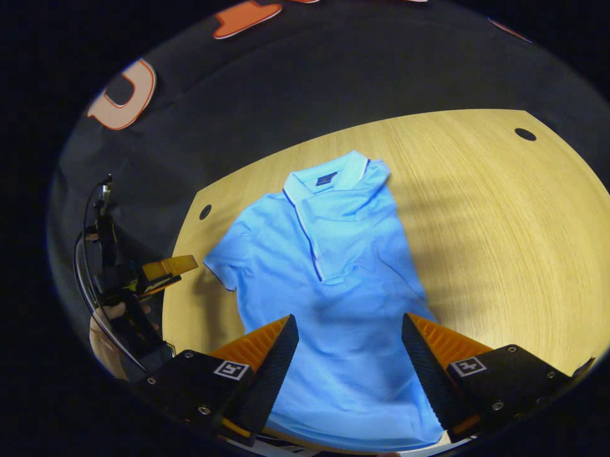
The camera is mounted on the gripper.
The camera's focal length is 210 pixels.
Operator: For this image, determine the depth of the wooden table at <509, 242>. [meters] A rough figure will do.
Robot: About 0.15 m.
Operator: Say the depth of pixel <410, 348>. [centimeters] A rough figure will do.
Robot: 10 cm.
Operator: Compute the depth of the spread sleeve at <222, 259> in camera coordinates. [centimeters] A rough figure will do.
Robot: Approximately 39 cm.
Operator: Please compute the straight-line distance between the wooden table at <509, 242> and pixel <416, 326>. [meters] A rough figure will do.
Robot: Roughly 0.19 m.
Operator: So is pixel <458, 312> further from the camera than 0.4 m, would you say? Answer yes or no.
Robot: no
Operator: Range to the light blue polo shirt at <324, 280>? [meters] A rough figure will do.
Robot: Around 0.25 m.
